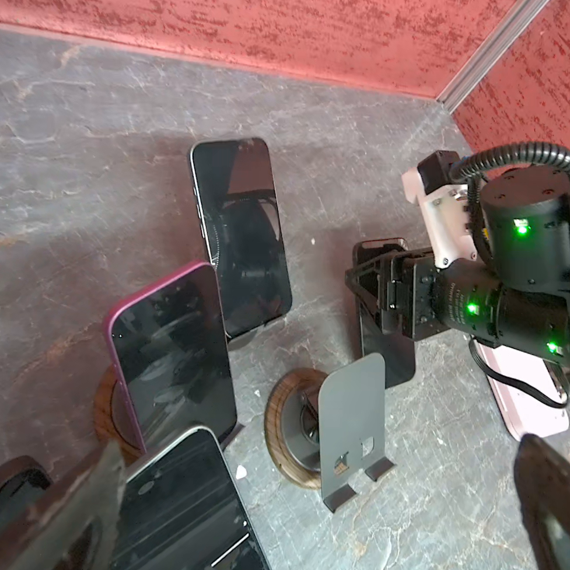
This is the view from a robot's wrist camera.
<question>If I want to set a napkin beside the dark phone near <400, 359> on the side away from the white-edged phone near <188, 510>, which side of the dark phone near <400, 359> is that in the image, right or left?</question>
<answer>Right.</answer>
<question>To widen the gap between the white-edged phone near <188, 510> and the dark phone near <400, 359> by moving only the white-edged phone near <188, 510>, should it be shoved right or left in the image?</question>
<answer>Left.</answer>
